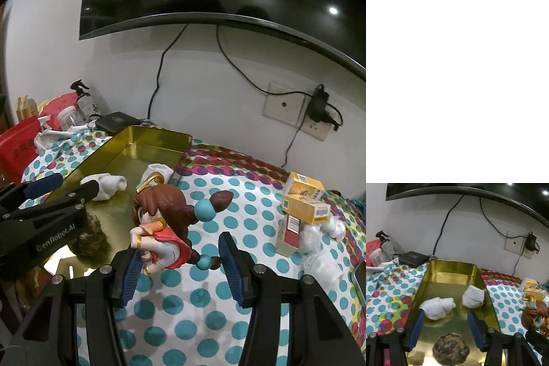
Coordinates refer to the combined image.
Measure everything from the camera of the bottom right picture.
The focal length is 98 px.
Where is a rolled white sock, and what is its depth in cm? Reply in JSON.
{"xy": [438, 307], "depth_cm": 18.6}
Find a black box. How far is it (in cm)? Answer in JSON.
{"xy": [413, 258], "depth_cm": 39.6}
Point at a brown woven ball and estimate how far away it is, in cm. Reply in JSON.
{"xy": [450, 349], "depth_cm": 11.2}
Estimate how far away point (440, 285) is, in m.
0.298
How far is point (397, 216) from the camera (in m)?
0.355
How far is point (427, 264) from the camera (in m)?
0.406
